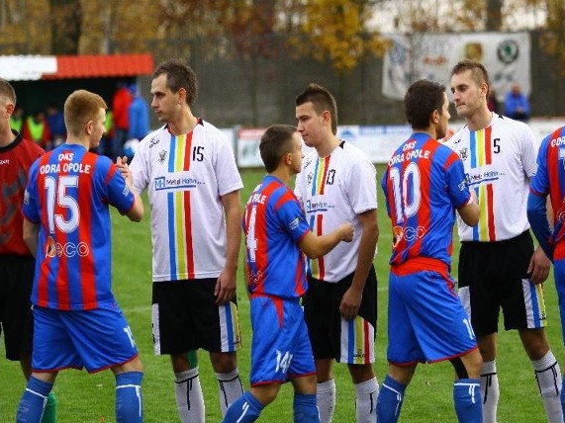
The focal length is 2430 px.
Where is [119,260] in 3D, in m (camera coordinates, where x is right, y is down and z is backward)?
(-2.05, 0.61, -30.53)

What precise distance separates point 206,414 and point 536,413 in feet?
7.44

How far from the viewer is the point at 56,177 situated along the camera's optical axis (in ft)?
40.8

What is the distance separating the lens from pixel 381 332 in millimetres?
22307

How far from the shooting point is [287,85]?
246 ft

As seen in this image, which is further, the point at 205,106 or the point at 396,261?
the point at 205,106

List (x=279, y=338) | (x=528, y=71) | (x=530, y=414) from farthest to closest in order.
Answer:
(x=528, y=71)
(x=530, y=414)
(x=279, y=338)

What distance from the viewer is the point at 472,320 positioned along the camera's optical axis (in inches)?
577

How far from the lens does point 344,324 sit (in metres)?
13.8

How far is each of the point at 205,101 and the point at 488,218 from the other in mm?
59466

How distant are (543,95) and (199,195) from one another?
6262 centimetres

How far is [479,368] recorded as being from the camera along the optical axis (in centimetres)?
1290

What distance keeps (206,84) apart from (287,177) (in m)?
61.1

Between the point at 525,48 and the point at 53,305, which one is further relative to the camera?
the point at 525,48

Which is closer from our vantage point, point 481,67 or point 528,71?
point 481,67

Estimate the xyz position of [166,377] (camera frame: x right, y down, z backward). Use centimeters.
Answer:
(-91, 130, -1909)

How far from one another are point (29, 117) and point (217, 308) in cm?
4886

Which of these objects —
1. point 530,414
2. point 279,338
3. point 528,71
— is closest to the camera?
point 279,338

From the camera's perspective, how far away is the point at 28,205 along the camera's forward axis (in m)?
12.7

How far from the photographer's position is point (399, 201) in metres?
13.0

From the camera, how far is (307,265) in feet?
46.2

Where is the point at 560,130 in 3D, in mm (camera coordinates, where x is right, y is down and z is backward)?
(1524, -442, -13335)

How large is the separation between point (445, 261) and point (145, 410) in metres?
4.64
